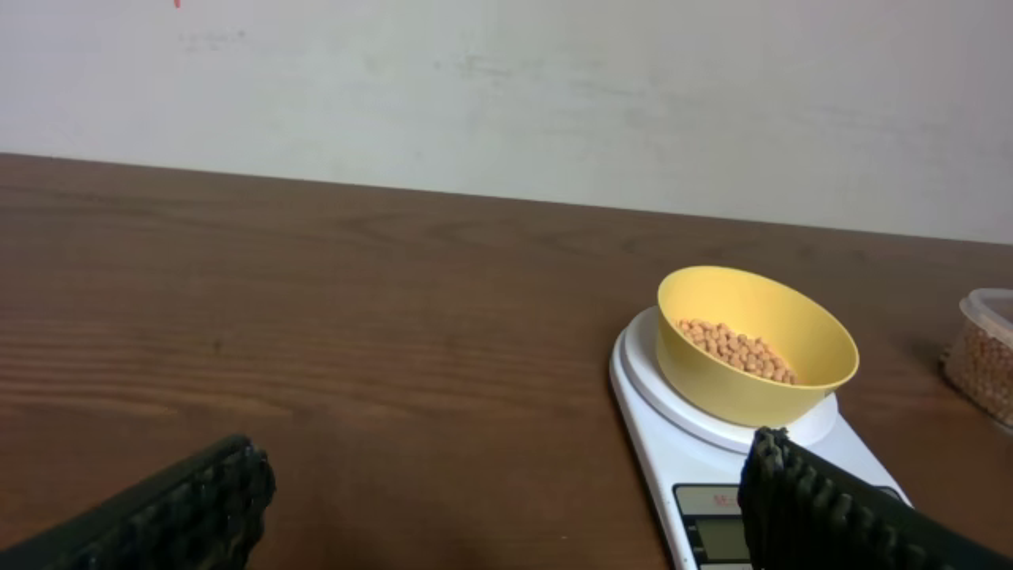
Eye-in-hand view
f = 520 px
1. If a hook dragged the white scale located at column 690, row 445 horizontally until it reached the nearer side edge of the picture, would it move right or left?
right
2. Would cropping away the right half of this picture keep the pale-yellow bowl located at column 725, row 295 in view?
no
